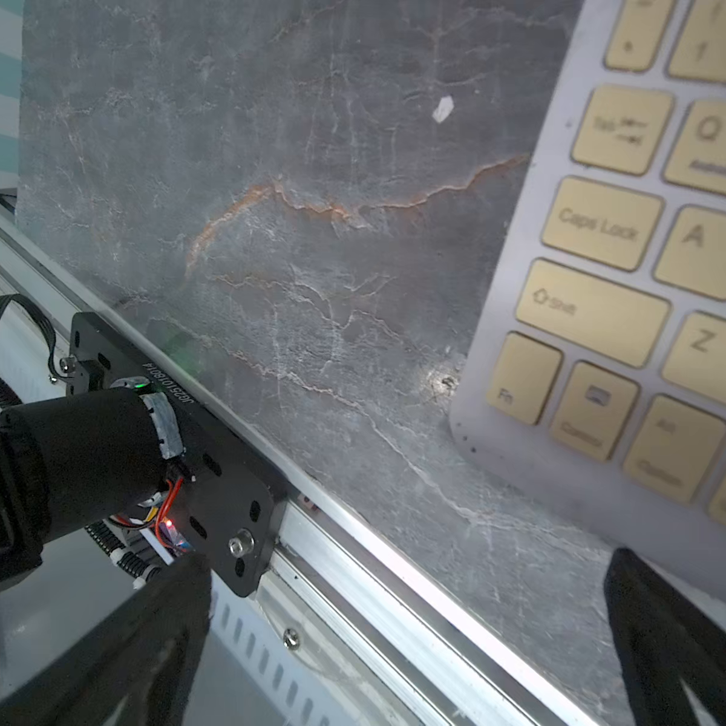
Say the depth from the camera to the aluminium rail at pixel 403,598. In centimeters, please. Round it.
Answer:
17 cm.
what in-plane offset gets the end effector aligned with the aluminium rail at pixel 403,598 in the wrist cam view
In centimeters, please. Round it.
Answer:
0 cm to the left and 7 cm down.
